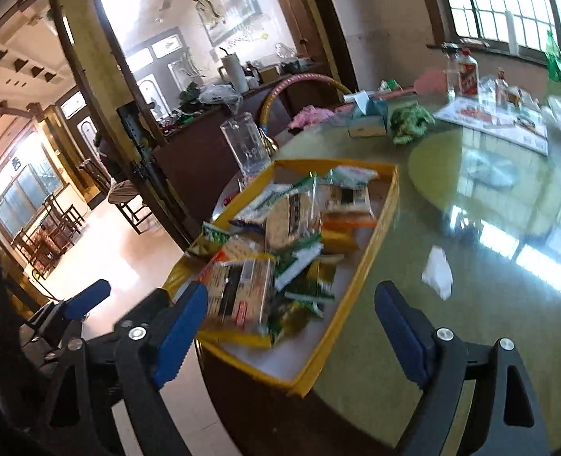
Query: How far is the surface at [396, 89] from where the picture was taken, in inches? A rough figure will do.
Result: About 26 inches.
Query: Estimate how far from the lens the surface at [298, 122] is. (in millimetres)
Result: 717 millimetres.
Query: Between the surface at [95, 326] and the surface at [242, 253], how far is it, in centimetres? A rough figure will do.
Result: The distance is about 210 centimetres.
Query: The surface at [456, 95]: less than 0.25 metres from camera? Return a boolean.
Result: False
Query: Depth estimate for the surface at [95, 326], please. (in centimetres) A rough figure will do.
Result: It's roughly 149 centimetres from the lens.
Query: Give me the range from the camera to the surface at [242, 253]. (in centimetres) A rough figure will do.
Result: It's roughly 29 centimetres from the lens.
